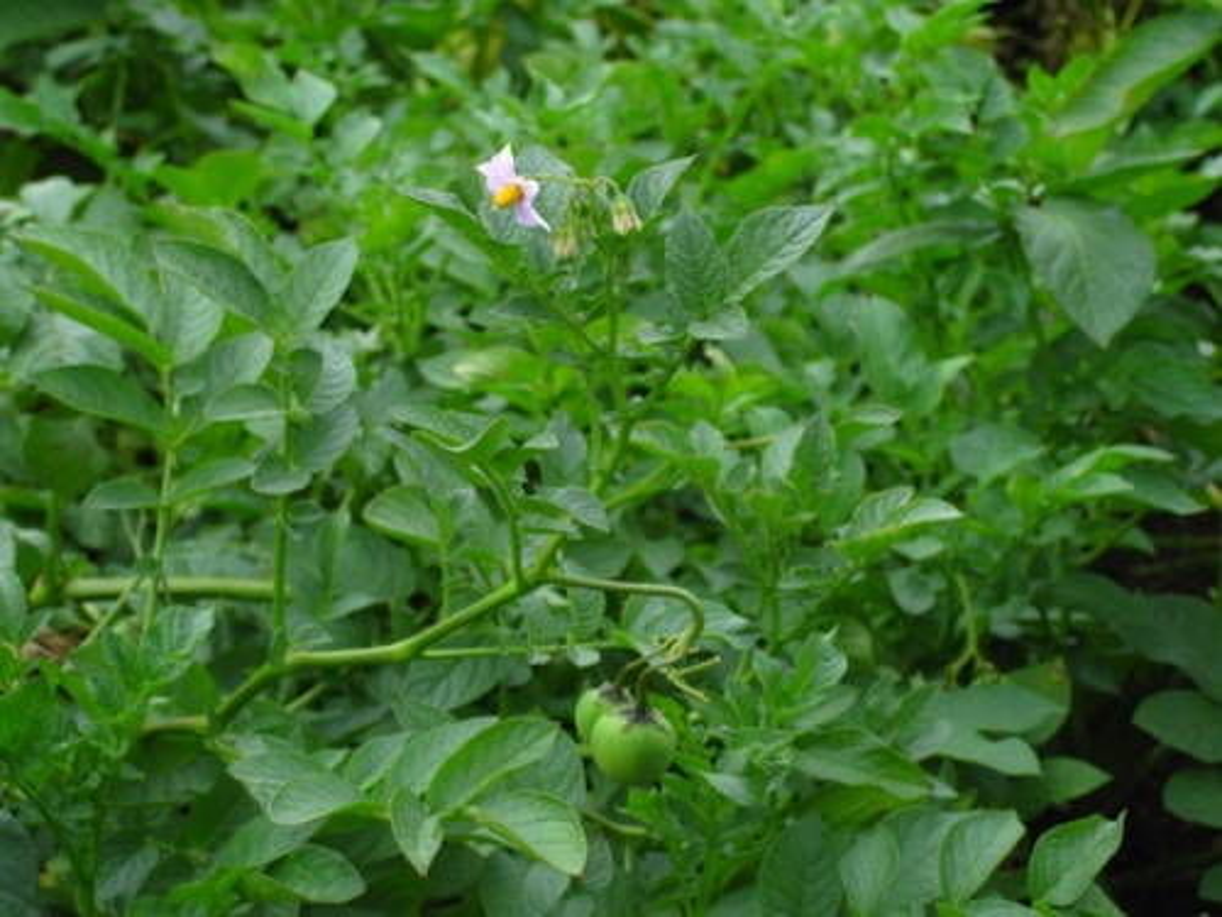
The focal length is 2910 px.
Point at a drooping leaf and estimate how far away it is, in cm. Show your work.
Pixel: (1088, 262)
Opposite edges: (1042, 206), (1132, 316)
Apparent span = sqrt((1132 - 1042)^2 + (316 - 206)^2) = 142 px
True span ≈ 4.9 cm
Distance = focal length * true span / apparent span = 2910 * 4.9 / 142 = 100.4 cm
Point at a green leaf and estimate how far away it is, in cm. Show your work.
Pixel: (917, 243)
Opposite edges: (841, 265), (995, 226)
Apparent span = sqrt((995 - 841)^2 + (265 - 226)^2) = 159 px
True span ≈ 5.7 cm
Distance = focal length * true span / apparent span = 2910 * 5.7 / 159 = 104.3 cm
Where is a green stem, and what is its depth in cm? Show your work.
Pixel: (365, 651)
Opposite edges: (218, 710), (531, 588)
Apparent span = sqrt((531 - 218)^2 + (710 - 588)^2) = 336 px
True span ≈ 9.6 cm
Distance = focal length * true span / apparent span = 2910 * 9.6 / 336 = 83.1 cm
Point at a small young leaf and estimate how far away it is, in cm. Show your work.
Pixel: (695, 267)
Opposite edges: (687, 209), (700, 319)
Apparent span = sqrt((700 - 687)^2 + (319 - 209)^2) = 111 px
True span ≈ 2.9 cm
Distance = focal length * true span / apparent span = 2910 * 2.9 / 111 = 76.0 cm
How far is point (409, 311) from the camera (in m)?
1.10
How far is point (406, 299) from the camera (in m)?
1.10
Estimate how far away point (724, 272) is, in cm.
77.2
